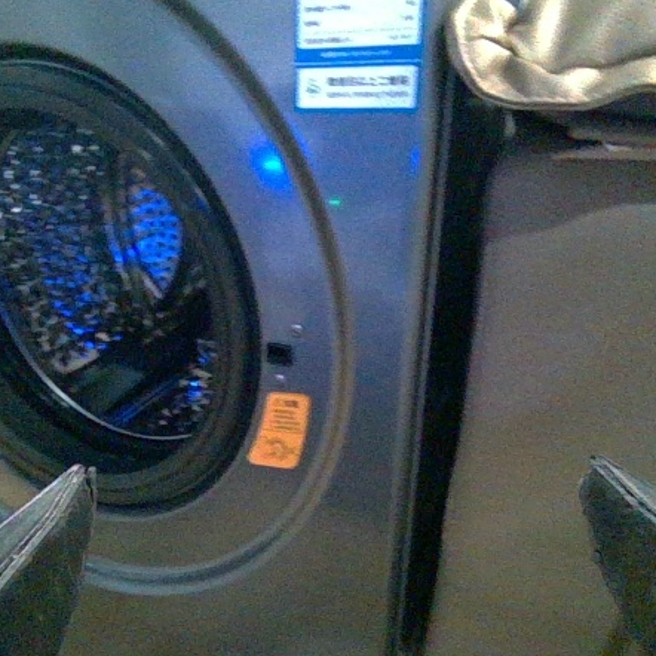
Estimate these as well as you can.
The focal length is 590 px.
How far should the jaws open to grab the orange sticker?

3.4 cm

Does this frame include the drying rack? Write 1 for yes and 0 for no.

0

